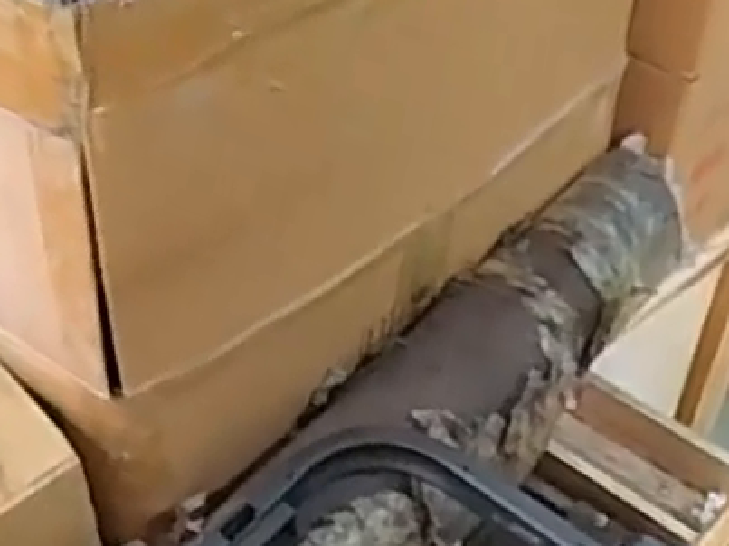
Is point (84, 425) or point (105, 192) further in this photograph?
point (84, 425)

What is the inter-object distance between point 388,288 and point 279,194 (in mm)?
195

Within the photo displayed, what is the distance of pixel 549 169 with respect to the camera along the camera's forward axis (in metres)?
0.92

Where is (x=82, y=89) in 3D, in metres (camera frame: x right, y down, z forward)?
(-0.132, -0.086, 0.516)

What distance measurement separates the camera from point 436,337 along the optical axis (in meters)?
0.82

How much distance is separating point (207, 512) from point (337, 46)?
0.31m

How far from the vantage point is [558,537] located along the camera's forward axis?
67.5 centimetres

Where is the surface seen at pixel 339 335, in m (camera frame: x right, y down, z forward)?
(-0.019, 0.043, 0.794)

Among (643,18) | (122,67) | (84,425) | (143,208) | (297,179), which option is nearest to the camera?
(122,67)

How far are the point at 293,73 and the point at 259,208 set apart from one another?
82 millimetres

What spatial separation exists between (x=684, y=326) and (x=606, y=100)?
1.664 feet

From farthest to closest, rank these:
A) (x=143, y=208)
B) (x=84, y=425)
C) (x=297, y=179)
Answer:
(x=84, y=425) → (x=297, y=179) → (x=143, y=208)

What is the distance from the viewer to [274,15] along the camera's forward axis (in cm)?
55.9

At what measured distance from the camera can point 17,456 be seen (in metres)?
0.66

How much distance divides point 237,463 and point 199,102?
31.8 centimetres

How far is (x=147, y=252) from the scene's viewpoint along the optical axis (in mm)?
596

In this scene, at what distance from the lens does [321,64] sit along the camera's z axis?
0.60m

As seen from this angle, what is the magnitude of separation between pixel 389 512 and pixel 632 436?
1.315 feet

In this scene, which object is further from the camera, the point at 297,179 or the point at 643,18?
the point at 643,18

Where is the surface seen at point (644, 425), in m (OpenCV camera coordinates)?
(0.247, 0.135, 1.050)

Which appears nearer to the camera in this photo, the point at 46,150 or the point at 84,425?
the point at 46,150

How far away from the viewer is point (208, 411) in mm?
731

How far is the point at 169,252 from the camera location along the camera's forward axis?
60.6cm
